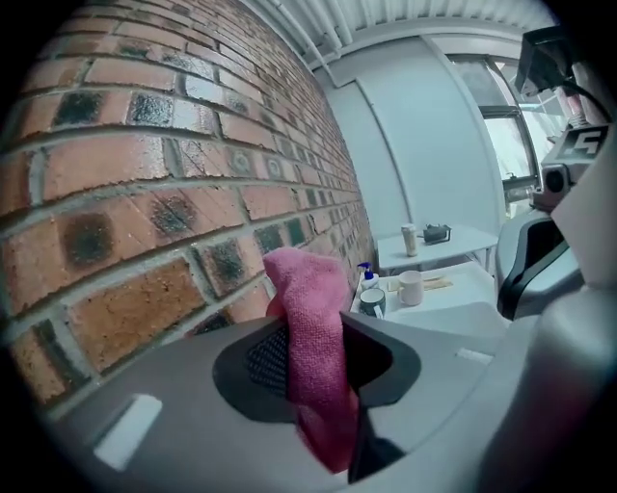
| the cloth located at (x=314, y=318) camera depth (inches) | 3.0 |
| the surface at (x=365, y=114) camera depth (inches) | 40.5 |
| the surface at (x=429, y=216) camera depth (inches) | 41.9 |
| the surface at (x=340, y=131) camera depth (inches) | 45.0 |
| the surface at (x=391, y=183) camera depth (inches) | 44.4 |
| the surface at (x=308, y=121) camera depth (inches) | 17.4 |
